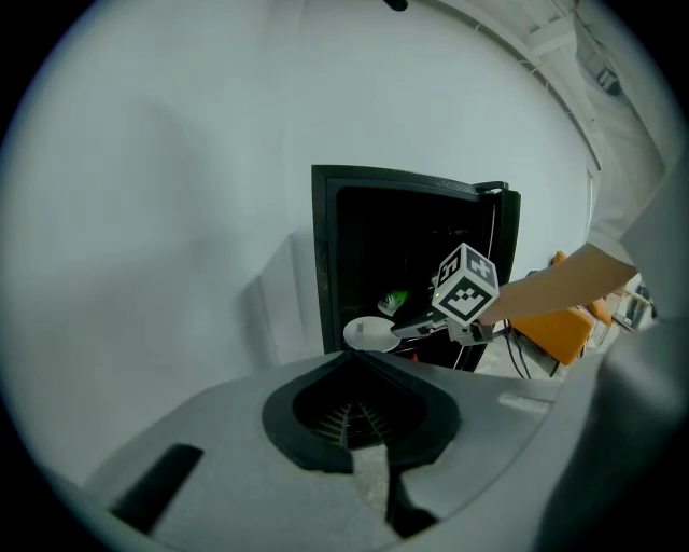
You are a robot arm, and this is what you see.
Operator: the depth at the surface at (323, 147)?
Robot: Approximately 19.8 inches
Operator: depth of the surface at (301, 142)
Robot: Approximately 19.1 inches
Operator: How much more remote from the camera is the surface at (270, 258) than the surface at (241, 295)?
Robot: Approximately 5.3 inches
